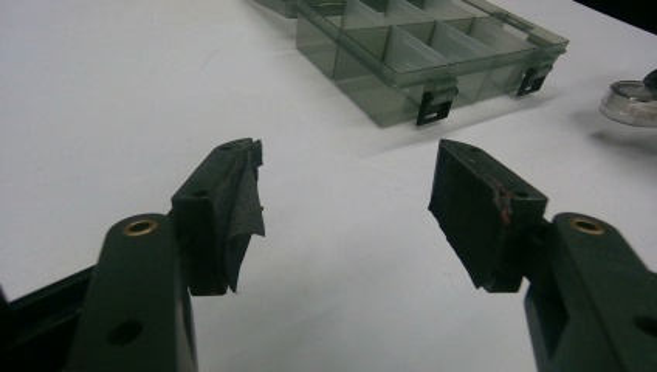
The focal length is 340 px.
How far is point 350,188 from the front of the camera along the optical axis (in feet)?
0.80

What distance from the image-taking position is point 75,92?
10.39 inches

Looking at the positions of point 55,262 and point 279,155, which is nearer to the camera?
point 55,262

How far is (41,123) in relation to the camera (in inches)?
9.21

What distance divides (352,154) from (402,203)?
0.06 meters

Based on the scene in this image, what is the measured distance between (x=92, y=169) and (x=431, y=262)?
0.733ft

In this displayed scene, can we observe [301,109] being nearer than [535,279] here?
No

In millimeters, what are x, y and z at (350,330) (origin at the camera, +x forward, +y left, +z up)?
(174, -11, -75)

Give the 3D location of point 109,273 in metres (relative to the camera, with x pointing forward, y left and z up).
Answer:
(0.060, 0.040, -0.016)

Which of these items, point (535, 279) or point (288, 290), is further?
point (288, 290)

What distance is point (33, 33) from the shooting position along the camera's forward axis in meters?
0.31

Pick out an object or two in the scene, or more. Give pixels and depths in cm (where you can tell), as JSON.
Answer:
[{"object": "case", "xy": [631, 106], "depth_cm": 29.9}, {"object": "box", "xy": [433, 62]}]

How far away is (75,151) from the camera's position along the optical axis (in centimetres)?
22.2

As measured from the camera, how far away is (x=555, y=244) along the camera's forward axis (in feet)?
0.23

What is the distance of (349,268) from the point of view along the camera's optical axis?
19.9 cm

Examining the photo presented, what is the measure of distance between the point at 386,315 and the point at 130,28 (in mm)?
376

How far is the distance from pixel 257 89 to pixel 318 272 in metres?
0.19

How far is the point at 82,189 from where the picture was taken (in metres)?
0.20
